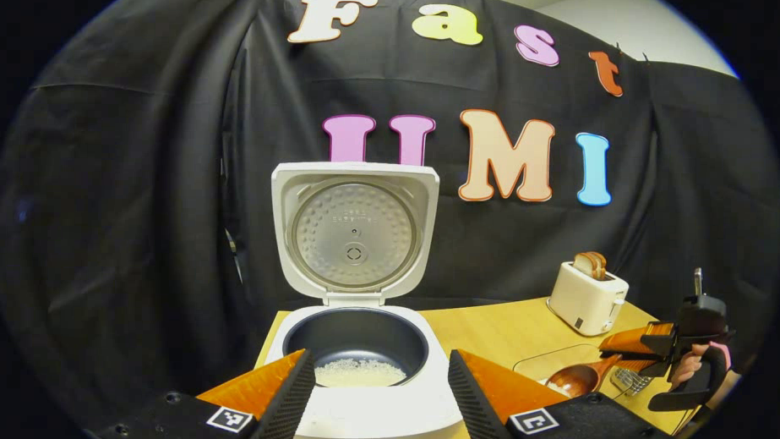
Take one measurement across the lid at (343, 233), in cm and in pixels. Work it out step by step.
Actual size ~ 22.8 cm
Endpoints: (275, 233), (432, 233)
Size in the image = 432 - 275 = 157 px
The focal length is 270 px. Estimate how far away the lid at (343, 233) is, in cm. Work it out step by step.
Distance = focal length * actual size / size in the image = 270 * 22.8 / 157 = 39.2 cm
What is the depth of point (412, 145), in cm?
67.8
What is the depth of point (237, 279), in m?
0.685
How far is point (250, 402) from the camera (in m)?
0.077
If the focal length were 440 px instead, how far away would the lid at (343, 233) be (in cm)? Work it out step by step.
Distance = focal length * actual size / size in the image = 440 * 22.8 / 157 = 63.9 cm
